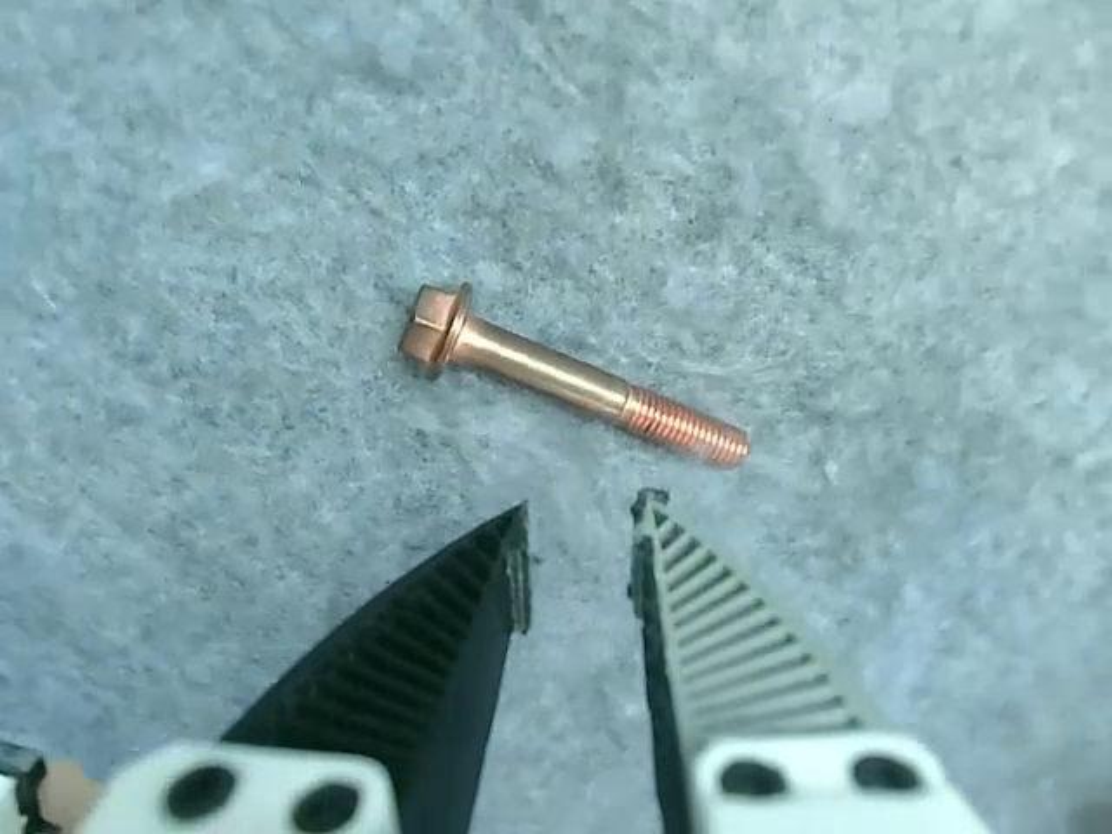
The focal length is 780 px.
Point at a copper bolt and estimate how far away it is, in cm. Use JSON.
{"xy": [445, 334], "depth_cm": 14.7}
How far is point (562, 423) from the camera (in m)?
0.169
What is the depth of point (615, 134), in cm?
14.8
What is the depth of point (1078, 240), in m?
0.159
